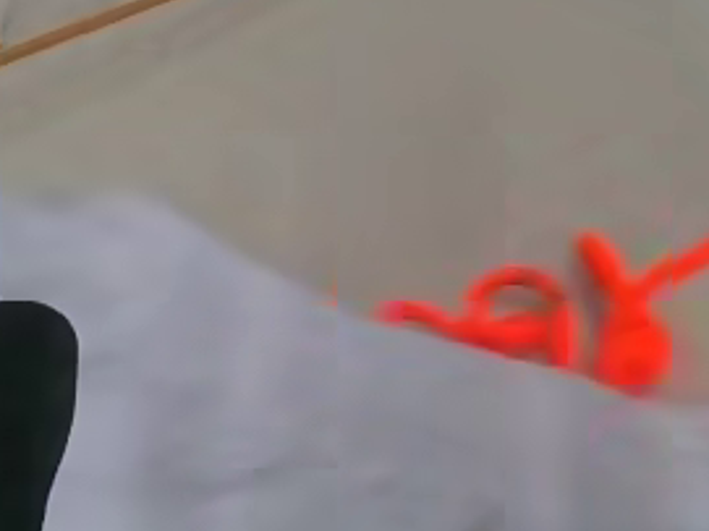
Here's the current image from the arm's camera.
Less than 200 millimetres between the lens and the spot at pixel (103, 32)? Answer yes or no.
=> no
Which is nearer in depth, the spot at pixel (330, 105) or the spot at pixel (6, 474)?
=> spot at pixel (6, 474)
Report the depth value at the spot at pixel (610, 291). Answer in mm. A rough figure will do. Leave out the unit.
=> 237
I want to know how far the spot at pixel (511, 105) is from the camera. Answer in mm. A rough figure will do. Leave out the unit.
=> 289
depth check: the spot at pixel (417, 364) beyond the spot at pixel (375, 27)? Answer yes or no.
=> no
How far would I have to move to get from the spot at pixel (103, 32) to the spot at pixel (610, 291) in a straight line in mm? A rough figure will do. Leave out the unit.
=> 203
